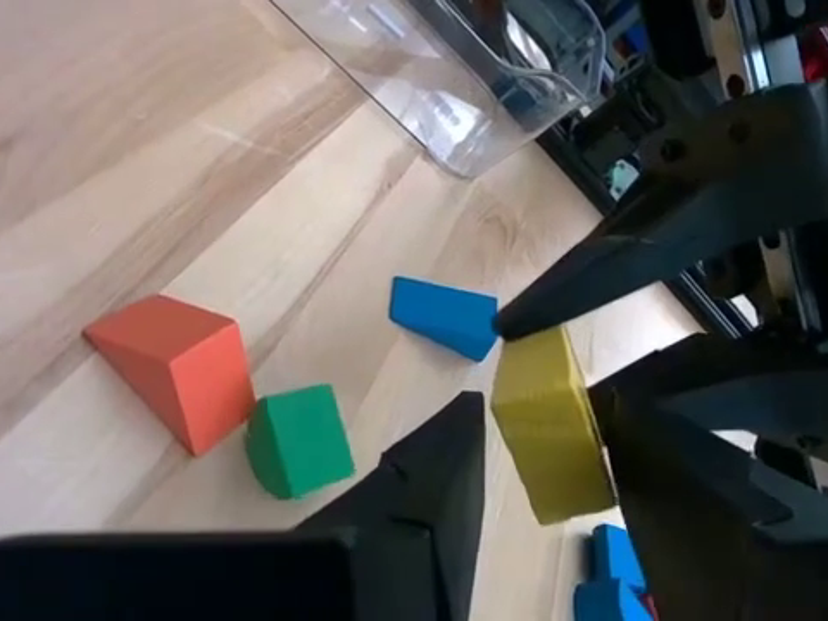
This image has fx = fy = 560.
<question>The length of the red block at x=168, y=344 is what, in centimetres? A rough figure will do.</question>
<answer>6 cm</answer>
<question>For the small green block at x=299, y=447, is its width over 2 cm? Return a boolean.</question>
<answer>true</answer>
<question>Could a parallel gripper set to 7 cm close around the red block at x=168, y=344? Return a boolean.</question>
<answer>true</answer>
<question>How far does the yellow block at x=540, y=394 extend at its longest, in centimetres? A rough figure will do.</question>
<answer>4 cm</answer>
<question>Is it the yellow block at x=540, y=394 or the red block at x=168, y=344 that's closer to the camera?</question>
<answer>the yellow block</answer>
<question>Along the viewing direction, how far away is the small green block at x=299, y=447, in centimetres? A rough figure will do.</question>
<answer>21 cm</answer>
